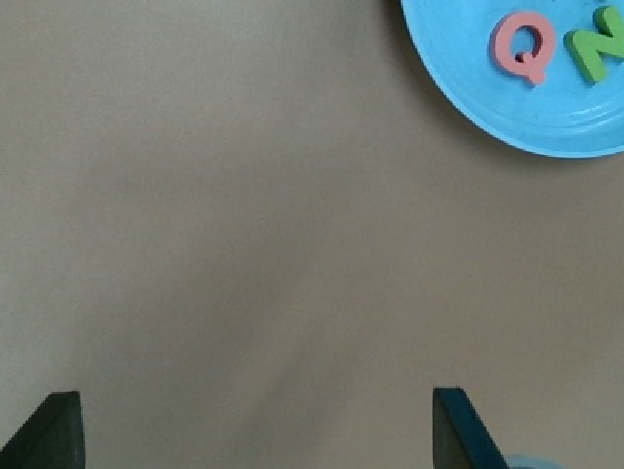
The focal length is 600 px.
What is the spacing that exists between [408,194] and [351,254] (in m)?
0.044

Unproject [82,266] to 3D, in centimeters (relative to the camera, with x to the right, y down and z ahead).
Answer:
(-11.5, 1.6, 29.7)

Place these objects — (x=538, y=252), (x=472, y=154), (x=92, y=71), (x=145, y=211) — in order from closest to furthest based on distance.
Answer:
(x=92, y=71) < (x=145, y=211) < (x=472, y=154) < (x=538, y=252)

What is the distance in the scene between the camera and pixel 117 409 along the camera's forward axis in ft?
1.049

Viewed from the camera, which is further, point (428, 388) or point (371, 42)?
point (428, 388)

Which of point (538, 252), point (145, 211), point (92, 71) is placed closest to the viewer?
point (92, 71)

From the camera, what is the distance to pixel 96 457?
1.063 ft

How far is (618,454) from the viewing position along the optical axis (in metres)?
0.383

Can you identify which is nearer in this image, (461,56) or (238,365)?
(461,56)

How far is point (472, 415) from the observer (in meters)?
0.135

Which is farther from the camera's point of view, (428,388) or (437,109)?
(428,388)

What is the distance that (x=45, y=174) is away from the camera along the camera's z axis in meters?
0.283

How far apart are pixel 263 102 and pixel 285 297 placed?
0.103m

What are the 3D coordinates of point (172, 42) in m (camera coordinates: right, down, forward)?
(-0.067, -0.092, 0.278)

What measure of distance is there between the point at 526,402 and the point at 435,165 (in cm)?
15.5

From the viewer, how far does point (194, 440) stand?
1.088 feet

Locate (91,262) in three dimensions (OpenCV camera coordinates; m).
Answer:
(-0.111, 0.014, 0.298)

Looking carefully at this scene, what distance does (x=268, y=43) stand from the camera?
286 millimetres

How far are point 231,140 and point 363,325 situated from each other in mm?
124

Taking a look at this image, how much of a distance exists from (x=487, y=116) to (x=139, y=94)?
0.567ft

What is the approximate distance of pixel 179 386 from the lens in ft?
1.057

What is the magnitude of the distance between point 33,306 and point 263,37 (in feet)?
0.581

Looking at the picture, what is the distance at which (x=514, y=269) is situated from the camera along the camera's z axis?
340 mm
